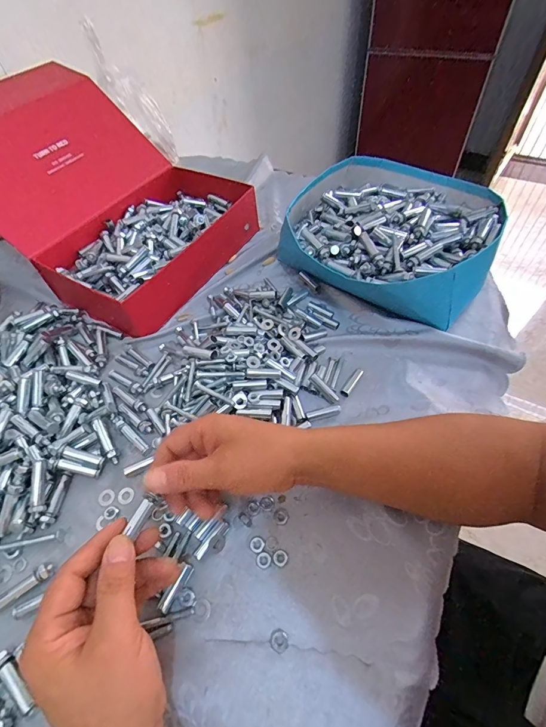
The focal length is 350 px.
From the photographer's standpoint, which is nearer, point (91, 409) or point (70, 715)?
point (70, 715)

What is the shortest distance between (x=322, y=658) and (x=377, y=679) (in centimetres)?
4.2

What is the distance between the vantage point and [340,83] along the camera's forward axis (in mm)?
1643

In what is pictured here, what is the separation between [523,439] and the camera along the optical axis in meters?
0.30

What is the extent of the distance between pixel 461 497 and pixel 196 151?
1.17m

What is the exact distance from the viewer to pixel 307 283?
524mm

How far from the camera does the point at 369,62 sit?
5.097ft

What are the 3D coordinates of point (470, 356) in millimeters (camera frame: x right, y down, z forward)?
(244, -9, 429)

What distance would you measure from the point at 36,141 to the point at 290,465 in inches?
23.25

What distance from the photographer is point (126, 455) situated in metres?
0.38

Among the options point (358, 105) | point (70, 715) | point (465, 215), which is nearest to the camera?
point (70, 715)

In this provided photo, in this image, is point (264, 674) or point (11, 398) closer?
point (264, 674)

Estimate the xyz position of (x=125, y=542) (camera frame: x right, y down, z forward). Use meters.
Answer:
(-0.106, 0.129, 0.250)

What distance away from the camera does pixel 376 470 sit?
0.963 ft

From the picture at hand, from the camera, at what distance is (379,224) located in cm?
46.6

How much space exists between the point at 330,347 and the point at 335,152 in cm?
201.7

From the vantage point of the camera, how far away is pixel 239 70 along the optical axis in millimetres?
1103

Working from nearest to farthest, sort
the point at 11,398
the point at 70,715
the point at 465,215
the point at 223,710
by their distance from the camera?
the point at 70,715 → the point at 223,710 → the point at 11,398 → the point at 465,215

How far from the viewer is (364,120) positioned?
1725 mm

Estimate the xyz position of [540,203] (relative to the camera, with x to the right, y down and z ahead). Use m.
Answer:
(1.711, -1.026, 2.224)

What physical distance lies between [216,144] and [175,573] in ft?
4.13

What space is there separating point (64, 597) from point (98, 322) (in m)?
0.36

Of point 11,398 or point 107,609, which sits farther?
point 11,398
